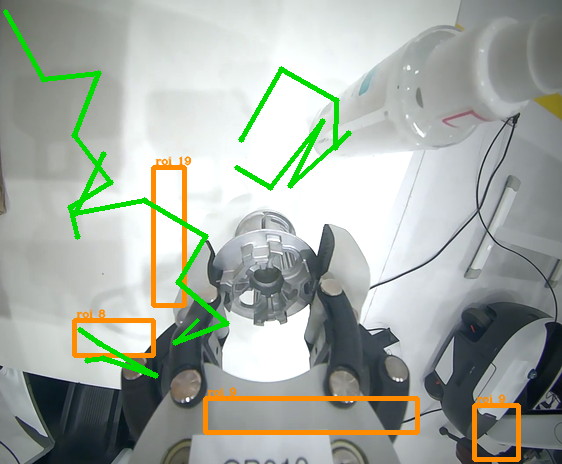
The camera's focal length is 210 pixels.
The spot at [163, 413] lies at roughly 6.0 cm from the camera.
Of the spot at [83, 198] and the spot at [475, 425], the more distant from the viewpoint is the spot at [475, 425].
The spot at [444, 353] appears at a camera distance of 109.1 cm.
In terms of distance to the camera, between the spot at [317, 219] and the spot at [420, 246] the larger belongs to the spot at [420, 246].
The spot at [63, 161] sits 14.7 cm from the camera.
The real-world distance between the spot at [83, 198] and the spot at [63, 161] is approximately 2.9 cm.
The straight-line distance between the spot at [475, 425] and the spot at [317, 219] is 145.1 cm.
